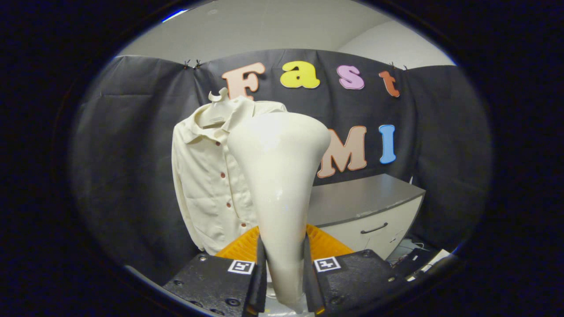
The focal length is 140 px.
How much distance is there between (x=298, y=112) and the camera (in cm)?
69.0

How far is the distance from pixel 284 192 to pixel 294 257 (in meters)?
0.067

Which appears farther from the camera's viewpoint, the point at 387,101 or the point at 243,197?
the point at 387,101

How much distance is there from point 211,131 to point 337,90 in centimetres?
67.7

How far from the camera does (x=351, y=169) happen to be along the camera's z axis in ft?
2.427

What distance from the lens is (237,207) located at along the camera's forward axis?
1.221 feet

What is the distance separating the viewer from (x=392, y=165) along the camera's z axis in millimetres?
729

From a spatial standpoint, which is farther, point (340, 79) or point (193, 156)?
point (340, 79)

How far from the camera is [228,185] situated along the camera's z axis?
1.212 ft

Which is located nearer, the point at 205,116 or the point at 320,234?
the point at 320,234

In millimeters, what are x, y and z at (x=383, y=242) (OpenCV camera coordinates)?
(372, 356, 351)

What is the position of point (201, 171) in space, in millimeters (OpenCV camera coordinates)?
(-249, 34, 366)

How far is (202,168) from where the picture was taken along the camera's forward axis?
36.6 cm

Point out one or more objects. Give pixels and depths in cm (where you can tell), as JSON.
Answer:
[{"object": "hanger", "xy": [219, 95]}, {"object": "grey-topped cabinet", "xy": [365, 198]}, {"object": "cream button-up shirt", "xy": [207, 176], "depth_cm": 36.8}, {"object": "cream garment steamer", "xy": [278, 176], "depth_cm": 10.1}]

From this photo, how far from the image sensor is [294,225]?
9.7 cm

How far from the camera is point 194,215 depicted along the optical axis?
376 millimetres

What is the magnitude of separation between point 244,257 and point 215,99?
45.4 cm

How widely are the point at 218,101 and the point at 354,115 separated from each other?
668 millimetres
